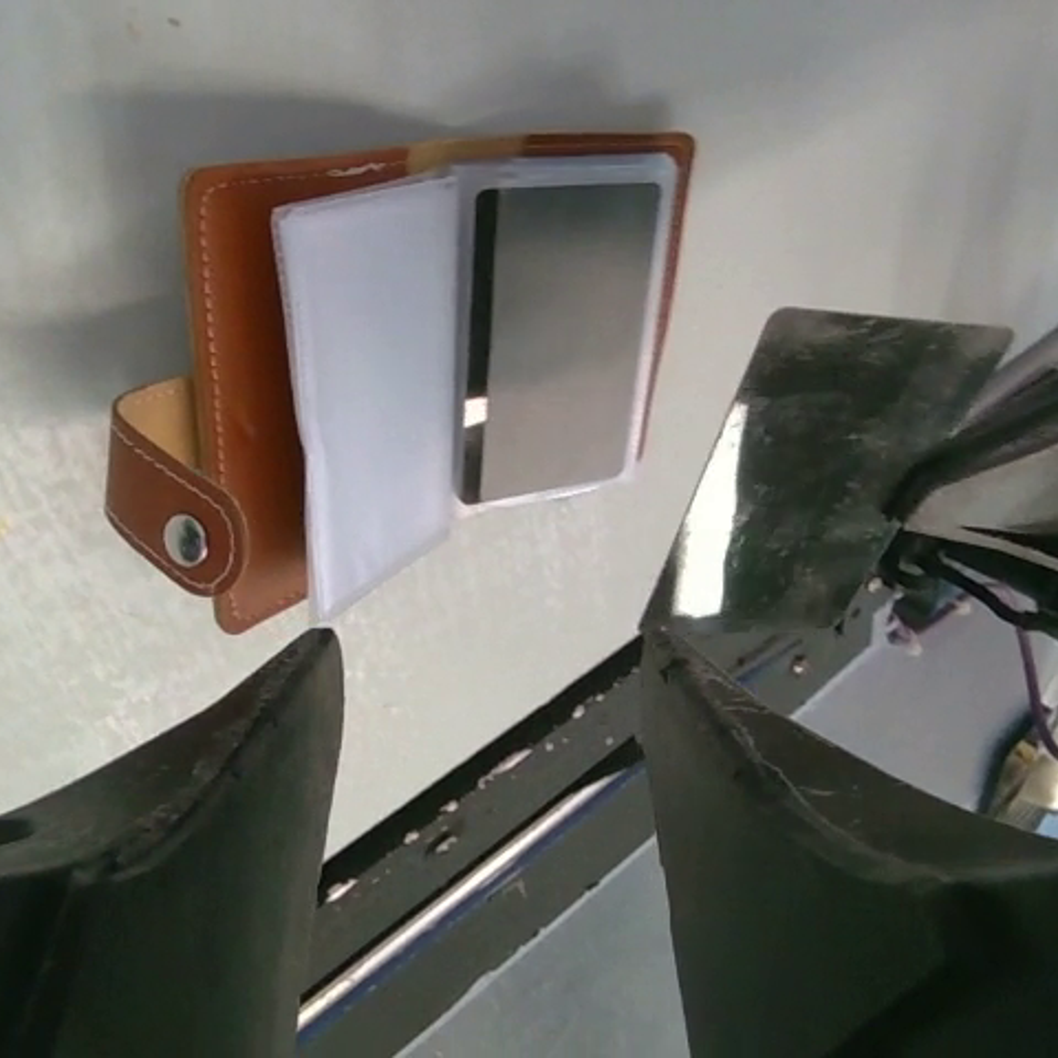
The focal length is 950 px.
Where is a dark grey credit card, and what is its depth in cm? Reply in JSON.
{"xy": [560, 276], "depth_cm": 24.4}
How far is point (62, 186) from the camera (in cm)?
17.8
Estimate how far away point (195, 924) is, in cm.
7.7
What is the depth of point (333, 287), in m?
0.196
